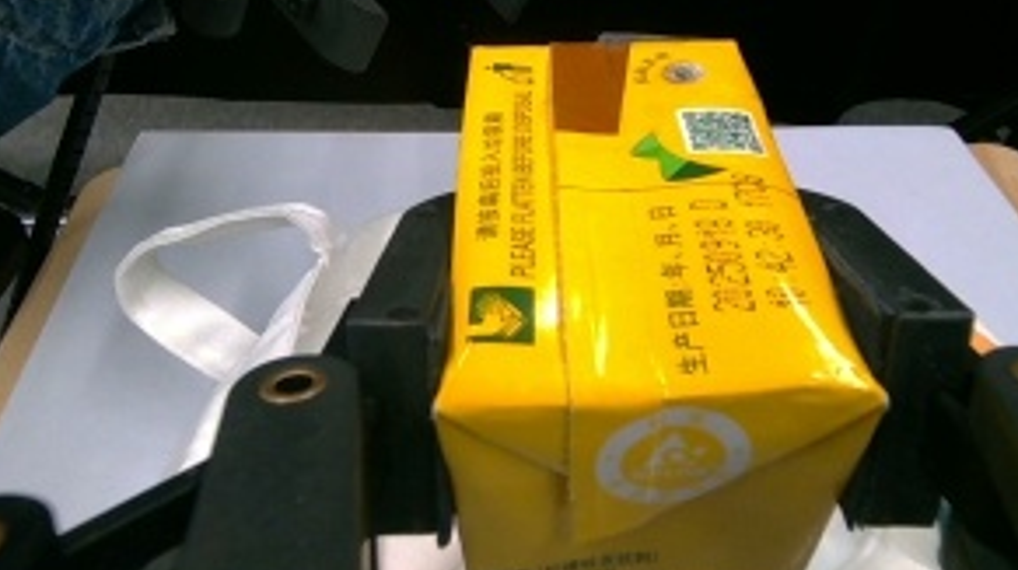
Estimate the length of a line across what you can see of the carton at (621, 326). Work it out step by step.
Real size ≈ 3.7 cm
Opposite edges: (453, 326), (844, 326)
Size in the image = 844 - 453 = 391 px
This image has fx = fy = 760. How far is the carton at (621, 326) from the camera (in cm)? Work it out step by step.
Distance = focal length × real size / size in the image = 760 × 3.7 / 391 = 7.2 cm
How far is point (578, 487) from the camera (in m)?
0.07
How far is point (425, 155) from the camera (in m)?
0.44
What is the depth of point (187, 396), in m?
0.32
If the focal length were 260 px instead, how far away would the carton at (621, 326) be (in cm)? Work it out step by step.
Distance = focal length × real size / size in the image = 260 × 3.7 / 391 = 2.5 cm
